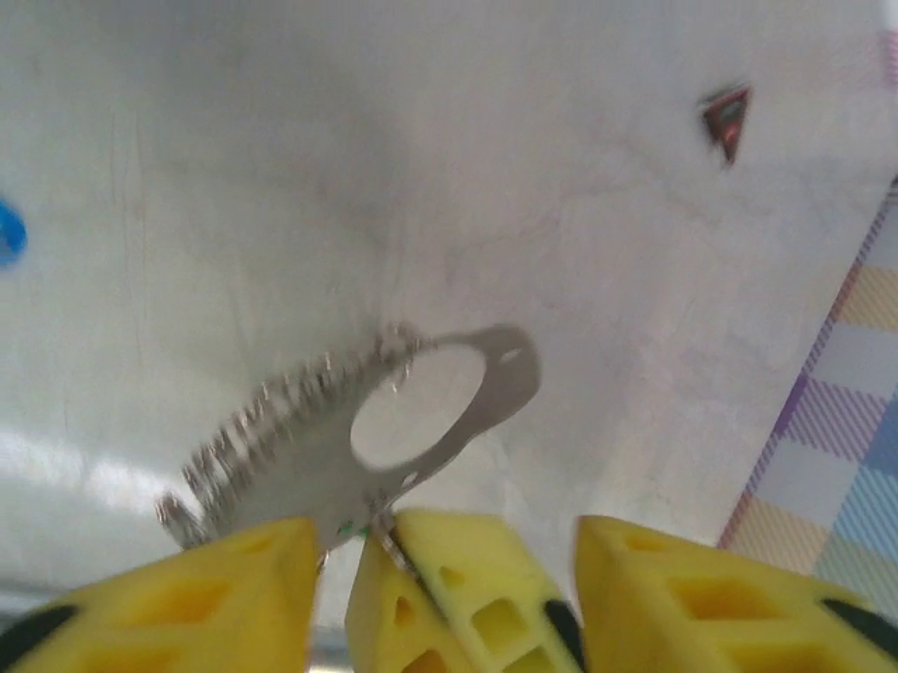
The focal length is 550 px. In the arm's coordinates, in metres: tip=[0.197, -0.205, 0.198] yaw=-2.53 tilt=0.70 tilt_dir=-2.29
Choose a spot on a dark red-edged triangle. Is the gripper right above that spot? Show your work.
Dark red-edged triangle: pixel (724, 111)
Spot straight below the gripper: (165, 326)
Gap right in the image ≈ 0.401 m
Gap up in the image ≈ 0.102 m
Image right, in the arm's axes = (cos(yaw), sin(yaw)) = (cos(-2.53), sin(-2.53)) = (-0.819, -0.574)
Image up, in the arm's axes = (-sin(yaw), cos(yaw)) = (0.574, -0.819)
Move = gap right × image right + gap up × image up = 0.401 × (-0.819, -0.574) + 0.102 × (0.574, -0.819) = (-0.270, -0.314) m
Target = tip + move = (0.197, -0.205) + (-0.270, -0.314) = (-0.073, -0.519) m
Length of the move = √((-0.270)² + (-0.314)²) = 0.414 m
Lined up (within 0.02 m)? 0.414 ≥ 0.02, so no
